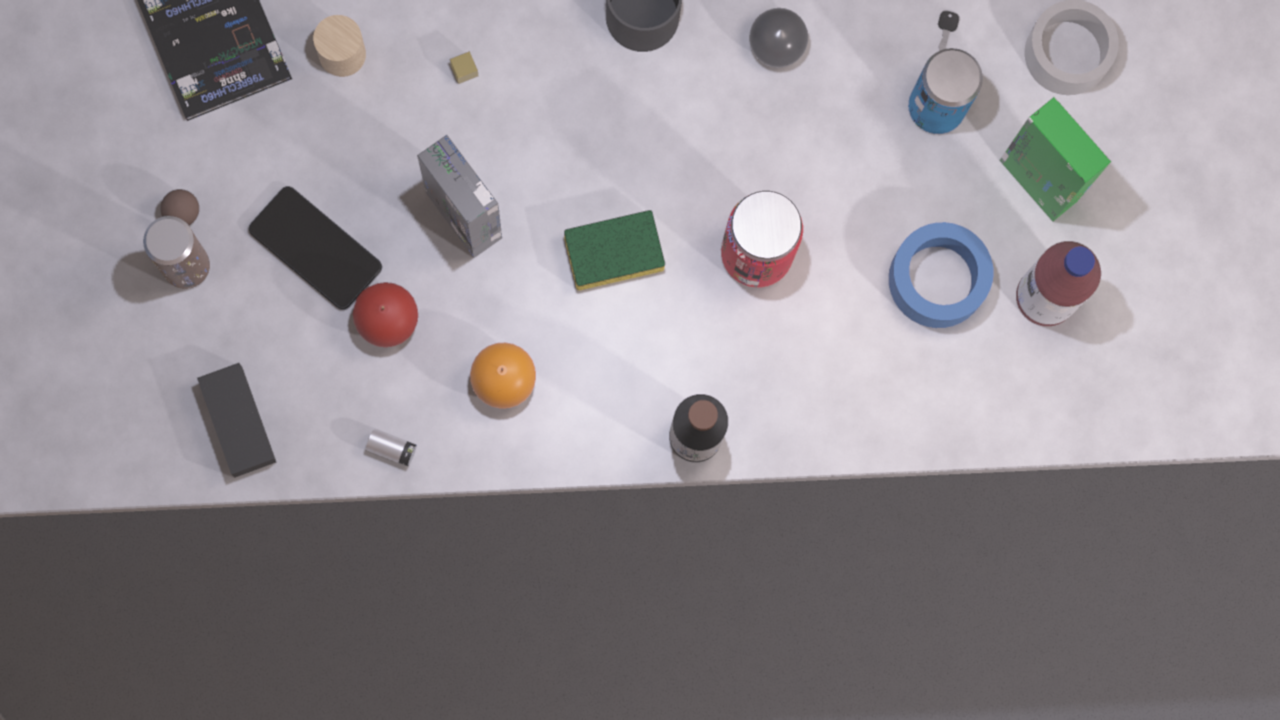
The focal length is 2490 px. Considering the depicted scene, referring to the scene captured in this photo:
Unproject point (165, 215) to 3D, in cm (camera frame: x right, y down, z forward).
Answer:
(-52.1, -15.9, 273.7)

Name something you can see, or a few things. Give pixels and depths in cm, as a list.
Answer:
- cube (464, 67): 278.6 cm
- can (176, 252): 262.8 cm

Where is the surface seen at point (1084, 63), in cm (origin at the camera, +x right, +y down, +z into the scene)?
(50.6, -33.7, 283.3)

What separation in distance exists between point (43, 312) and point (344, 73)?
42.6cm

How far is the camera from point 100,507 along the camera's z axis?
2.713 meters

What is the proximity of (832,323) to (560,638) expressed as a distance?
38.57 inches

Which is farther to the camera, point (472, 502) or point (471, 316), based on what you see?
point (472, 502)

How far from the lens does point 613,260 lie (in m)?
2.746

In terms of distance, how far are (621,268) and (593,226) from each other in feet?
0.185

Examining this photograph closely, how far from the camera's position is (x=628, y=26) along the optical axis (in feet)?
8.996

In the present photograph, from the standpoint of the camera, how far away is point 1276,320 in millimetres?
2788

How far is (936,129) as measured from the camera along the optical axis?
2790mm

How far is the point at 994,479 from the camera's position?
3642 millimetres

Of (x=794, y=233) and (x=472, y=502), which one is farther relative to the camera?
(x=472, y=502)

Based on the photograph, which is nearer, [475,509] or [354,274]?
[354,274]

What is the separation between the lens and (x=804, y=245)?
2787 mm

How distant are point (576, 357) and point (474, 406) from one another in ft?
0.410

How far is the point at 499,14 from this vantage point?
2823mm
